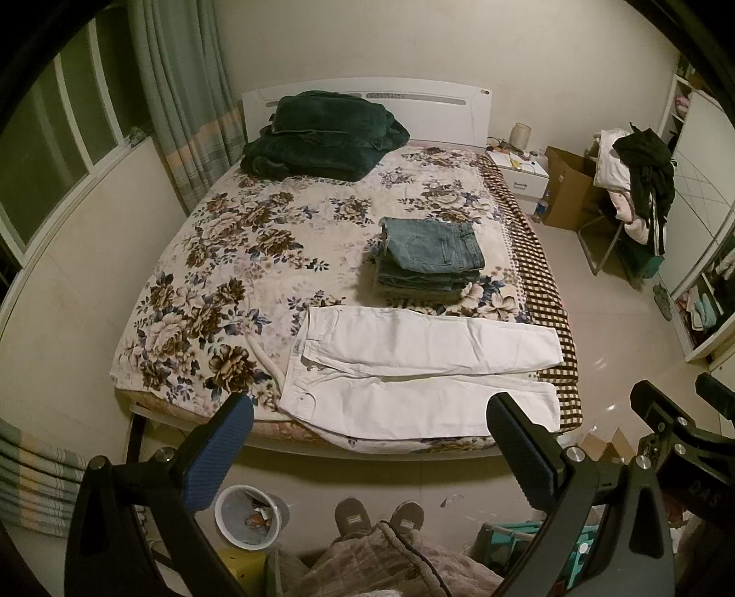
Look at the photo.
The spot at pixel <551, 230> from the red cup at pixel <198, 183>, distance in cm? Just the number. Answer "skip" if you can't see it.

skip

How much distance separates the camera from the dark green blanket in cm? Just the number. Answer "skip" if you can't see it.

114.2

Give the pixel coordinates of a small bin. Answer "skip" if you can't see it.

<248, 517>

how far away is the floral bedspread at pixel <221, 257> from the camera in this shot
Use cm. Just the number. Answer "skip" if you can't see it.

91.3

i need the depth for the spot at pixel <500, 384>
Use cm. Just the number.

65.0

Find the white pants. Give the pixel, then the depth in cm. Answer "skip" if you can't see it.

<414, 368>, 67.9 cm

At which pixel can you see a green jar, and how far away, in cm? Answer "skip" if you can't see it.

skip

